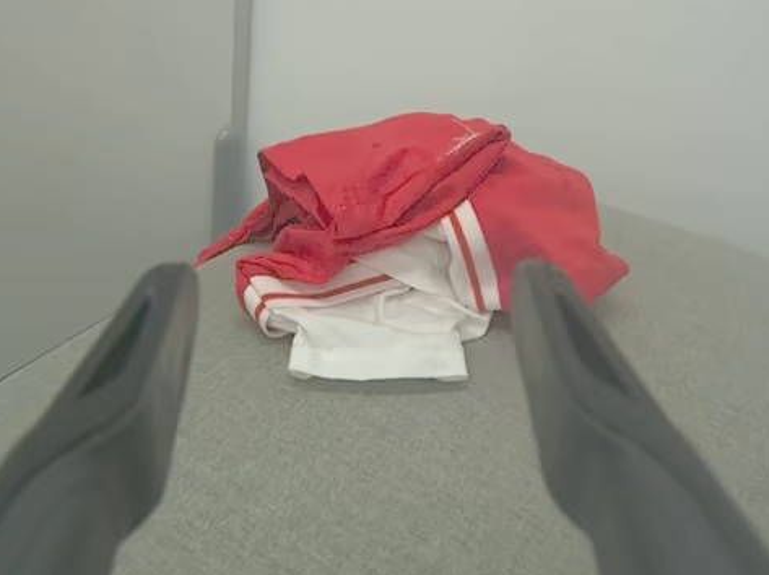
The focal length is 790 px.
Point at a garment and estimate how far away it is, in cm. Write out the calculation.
Pixel: (410, 205)
Edges: (258, 327), (543, 156)
Apparent size = sqrt((543 - 258)**2 + (327 - 156)**2) = 332 px
Real size ~ 16.8 cm
Depth = focal length * real size / apparent size = 790 * 16.8 / 332 = 40.0 cm
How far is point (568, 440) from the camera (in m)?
0.082
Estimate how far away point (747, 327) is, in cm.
42.3
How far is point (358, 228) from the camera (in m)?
0.371
